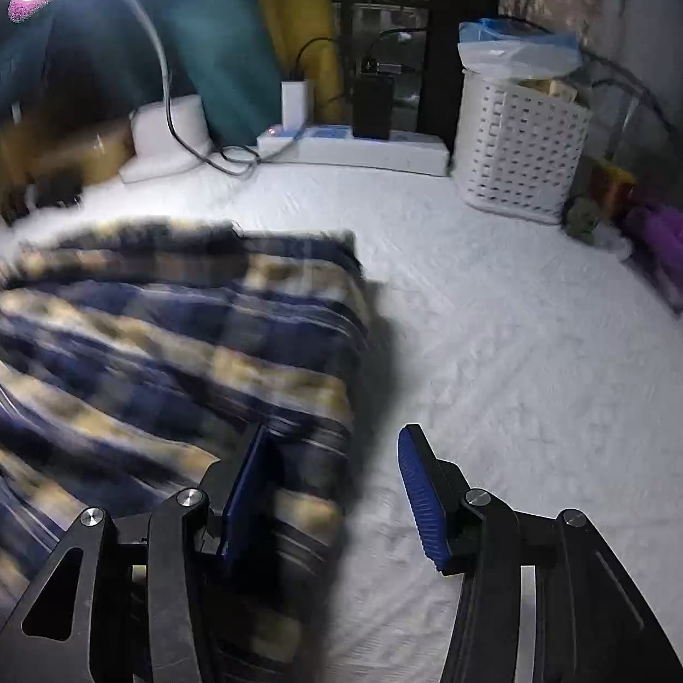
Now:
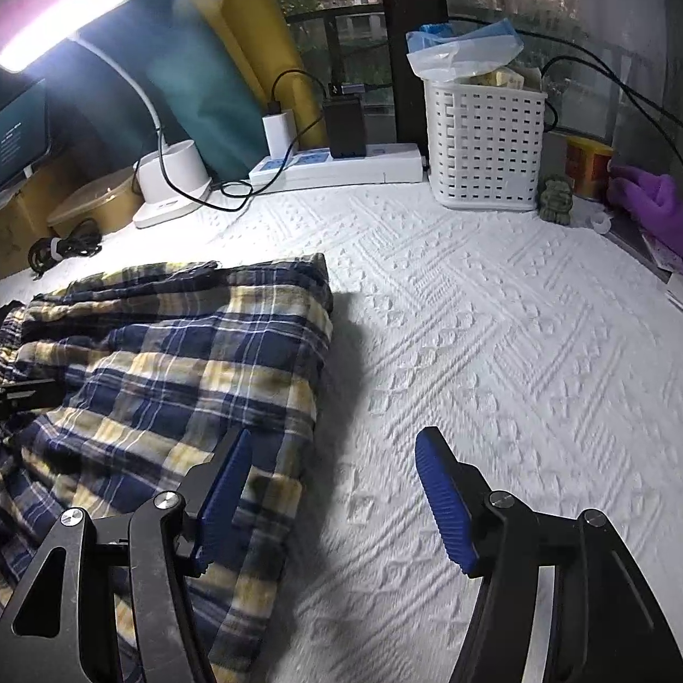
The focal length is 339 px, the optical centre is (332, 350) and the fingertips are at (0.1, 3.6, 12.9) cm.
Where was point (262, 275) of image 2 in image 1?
[290, 245]
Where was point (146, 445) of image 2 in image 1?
[145, 443]
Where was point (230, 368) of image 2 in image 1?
[251, 364]
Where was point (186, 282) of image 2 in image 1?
[193, 241]
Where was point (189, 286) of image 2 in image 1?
[197, 246]
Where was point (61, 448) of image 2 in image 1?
[26, 431]
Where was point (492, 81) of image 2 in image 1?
[544, 89]
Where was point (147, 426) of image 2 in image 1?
[143, 420]
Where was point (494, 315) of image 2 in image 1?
[532, 330]
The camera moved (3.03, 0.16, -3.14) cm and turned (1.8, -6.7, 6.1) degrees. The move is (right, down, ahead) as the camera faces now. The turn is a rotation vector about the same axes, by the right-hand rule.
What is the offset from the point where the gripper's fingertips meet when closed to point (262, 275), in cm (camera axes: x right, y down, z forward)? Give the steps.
Match in image 1: (290, 245)
Lens distortion: small
Without the rotation = (290, 245) rotated by (-1.8, 6.7, -6.1) degrees = (320, 260)
Parallax in x = 320 - 262 = 58 px
Pixels from centre = 320 - 332 = -12 px
Depth = (focal length * move right - pixels from centre * move ahead) / parallax = (339 * 3.03 - (-12) * (-3.14)) / 58 = (1027.17 - 37.68) / 58 = 989.49 / 58 = 17.1 cm
Right of the camera = (x - centre x) * depth / focal length = (262 - 332) * 17.1 / 339 = -3.5 cm
Down from the camera = (y - centre y) * depth / focal length = (275 - 350) * 17.1 / 339 = -3.8 cm
From the fingertips = (right, down, depth) - fingertips = (-3.5, -3.8, 17.1) - (0.1, 3.6, 12.9) = (-3.6, -7.4, 4.2) cm
Would closing now pinch that exact spot? no
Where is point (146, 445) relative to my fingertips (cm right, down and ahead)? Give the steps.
Match in image 1: (145, 443)
Lens distortion: too large to triangulate
Estimated depth ≈ 12.8 cm
Right of the camera ≈ -8.1 cm
Down from the camera ≈ 4.1 cm
From the fingertips = (right, down, depth) - fingertips = (-8.1, 4.1, 12.8) - (0.1, 3.6, 12.9) = (-8.2, 0.5, -0.1) cm
Would closing now pinch that exact spot? no
